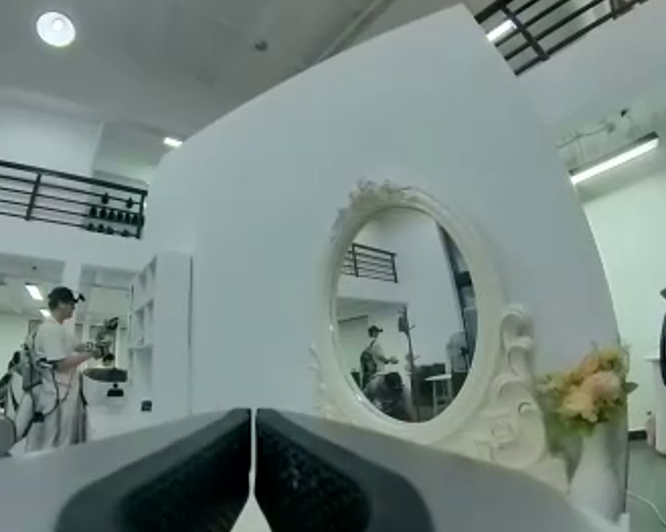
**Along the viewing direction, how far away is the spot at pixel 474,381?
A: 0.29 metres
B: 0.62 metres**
B

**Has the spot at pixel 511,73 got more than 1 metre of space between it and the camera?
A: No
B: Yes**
A

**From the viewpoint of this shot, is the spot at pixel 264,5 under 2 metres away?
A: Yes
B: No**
B

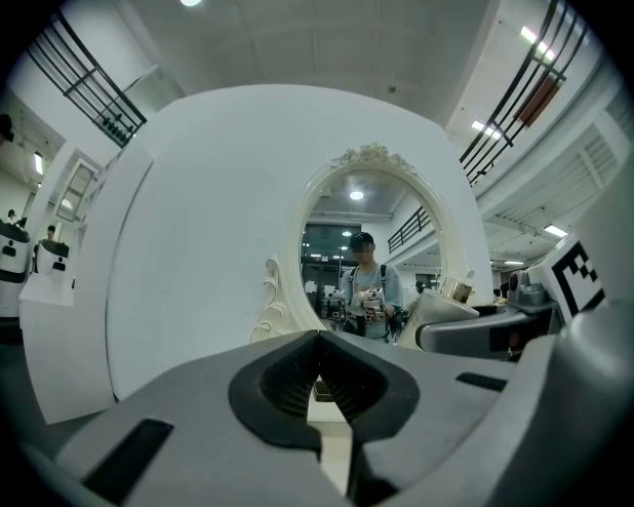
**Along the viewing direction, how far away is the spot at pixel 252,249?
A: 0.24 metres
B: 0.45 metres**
B

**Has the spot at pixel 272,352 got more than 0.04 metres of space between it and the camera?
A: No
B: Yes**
B

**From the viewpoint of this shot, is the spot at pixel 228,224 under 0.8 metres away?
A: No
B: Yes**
B

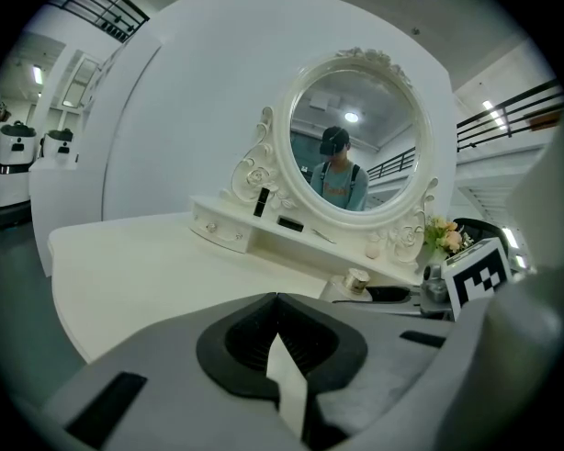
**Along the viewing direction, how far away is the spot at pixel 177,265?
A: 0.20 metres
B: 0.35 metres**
A

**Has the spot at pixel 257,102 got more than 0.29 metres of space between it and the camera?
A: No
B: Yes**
B

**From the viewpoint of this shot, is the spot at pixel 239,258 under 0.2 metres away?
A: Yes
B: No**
B

